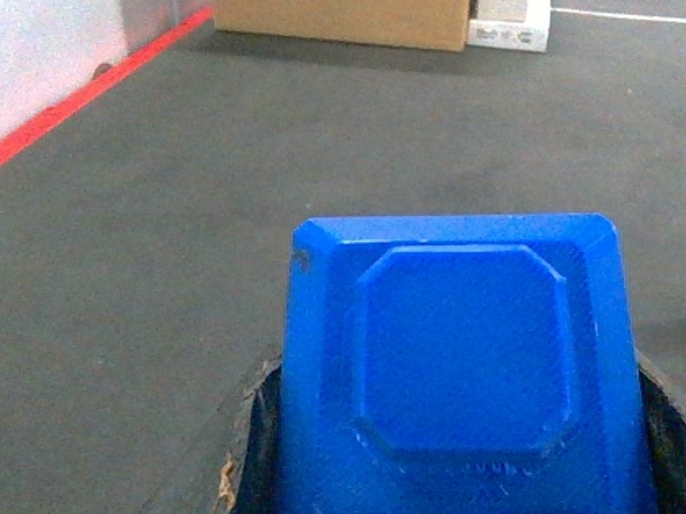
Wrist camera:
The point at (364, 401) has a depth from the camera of 3 in.
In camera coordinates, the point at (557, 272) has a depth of 3 in.
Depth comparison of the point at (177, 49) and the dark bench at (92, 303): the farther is the point at (177, 49).
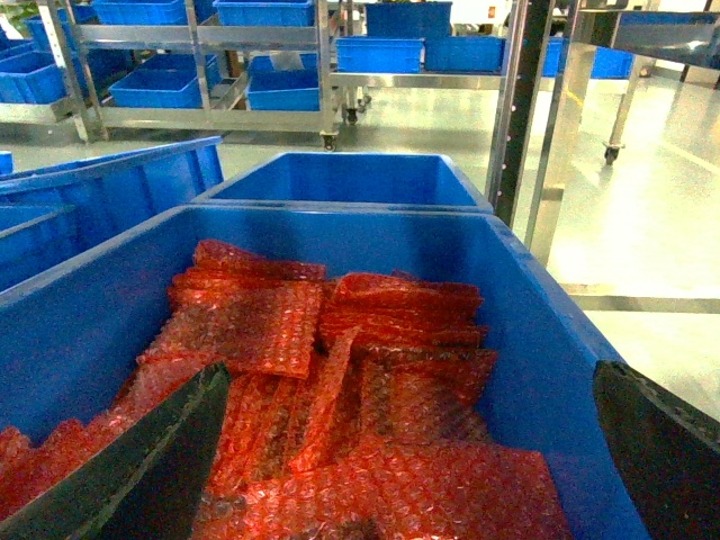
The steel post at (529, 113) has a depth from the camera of 28 in.
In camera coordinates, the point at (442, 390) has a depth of 15 in.
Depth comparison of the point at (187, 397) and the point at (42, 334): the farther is the point at (42, 334).
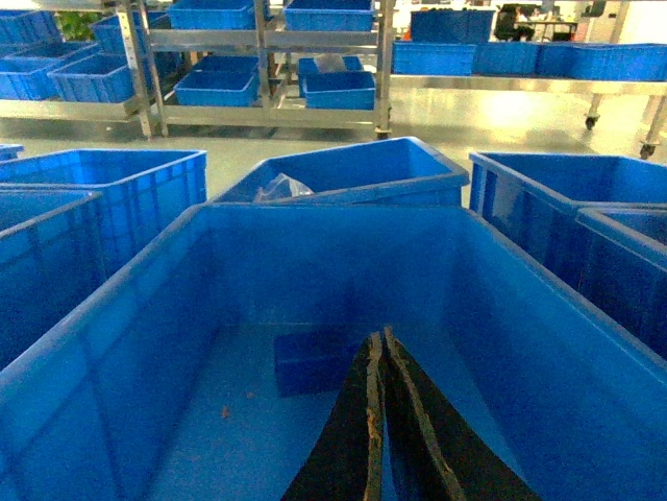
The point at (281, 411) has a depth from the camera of 16 in.
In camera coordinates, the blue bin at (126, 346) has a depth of 11 in.
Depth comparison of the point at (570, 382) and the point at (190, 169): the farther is the point at (190, 169).
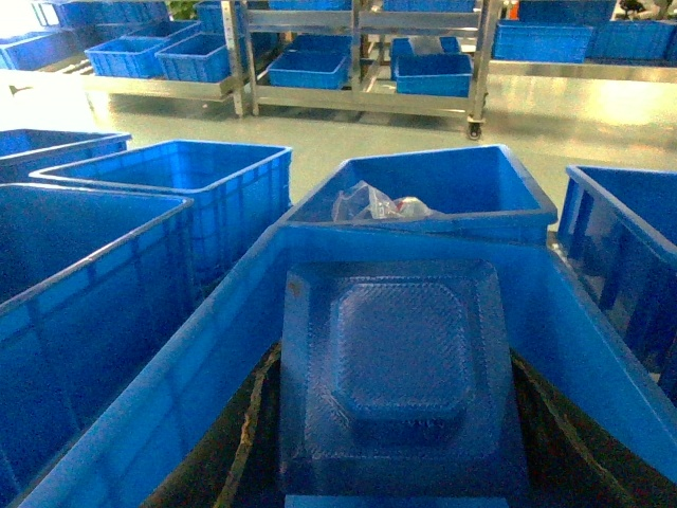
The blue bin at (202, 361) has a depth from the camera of 13 in.
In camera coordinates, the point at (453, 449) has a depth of 3 in.
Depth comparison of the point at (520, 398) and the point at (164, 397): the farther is the point at (164, 397).
